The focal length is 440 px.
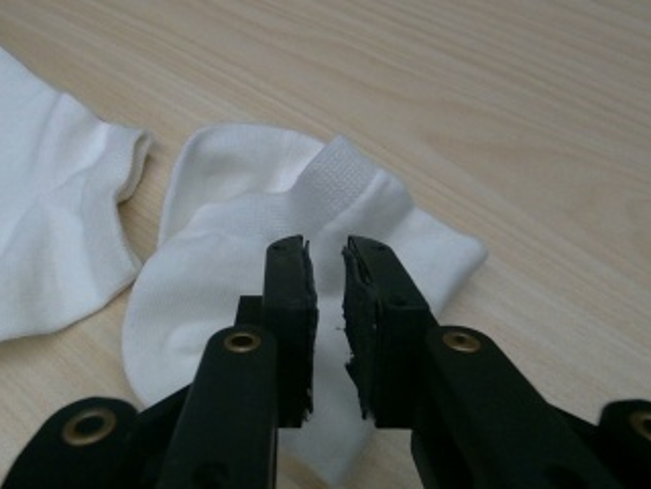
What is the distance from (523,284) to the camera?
0.15 metres

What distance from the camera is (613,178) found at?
17.4 cm

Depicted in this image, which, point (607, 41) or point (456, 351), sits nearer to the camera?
point (456, 351)

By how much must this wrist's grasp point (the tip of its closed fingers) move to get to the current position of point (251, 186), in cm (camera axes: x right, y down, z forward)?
(-2.3, -2.5, 2.9)

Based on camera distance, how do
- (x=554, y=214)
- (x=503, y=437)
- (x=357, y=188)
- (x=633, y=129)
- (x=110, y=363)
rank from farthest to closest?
(x=633, y=129) → (x=554, y=214) → (x=110, y=363) → (x=357, y=188) → (x=503, y=437)

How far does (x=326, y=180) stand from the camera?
107mm

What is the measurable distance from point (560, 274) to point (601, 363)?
1.17 inches

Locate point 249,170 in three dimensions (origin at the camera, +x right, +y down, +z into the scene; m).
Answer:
(-0.025, -0.024, 0.140)

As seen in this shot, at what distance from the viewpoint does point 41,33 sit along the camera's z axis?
0.20 metres

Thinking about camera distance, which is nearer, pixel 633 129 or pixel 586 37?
pixel 633 129

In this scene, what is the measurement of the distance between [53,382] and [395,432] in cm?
10.0

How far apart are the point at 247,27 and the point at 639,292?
19.0 centimetres

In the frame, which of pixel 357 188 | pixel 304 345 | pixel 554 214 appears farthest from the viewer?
pixel 554 214

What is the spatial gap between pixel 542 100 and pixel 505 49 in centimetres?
3.3

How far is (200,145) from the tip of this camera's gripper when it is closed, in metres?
0.06

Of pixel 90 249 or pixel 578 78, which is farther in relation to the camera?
pixel 578 78

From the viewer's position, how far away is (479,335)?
7.3 cm

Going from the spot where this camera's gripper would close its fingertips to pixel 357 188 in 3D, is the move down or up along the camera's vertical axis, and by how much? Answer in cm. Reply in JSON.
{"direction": "up", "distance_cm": 2.0}

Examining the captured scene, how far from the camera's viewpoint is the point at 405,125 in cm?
18.1

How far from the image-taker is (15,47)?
0.19 meters

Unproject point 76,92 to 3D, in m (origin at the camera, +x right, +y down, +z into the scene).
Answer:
(-0.107, -0.065, 0.181)

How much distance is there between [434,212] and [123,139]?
12.1 centimetres

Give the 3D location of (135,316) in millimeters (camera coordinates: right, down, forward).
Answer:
(-44, 17, 98)

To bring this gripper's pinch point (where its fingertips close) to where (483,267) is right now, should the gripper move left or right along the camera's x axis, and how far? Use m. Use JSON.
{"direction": "right", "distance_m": 0.053}

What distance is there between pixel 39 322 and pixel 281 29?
16.2 cm

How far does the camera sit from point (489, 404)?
0.06m

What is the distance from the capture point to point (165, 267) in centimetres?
9.6
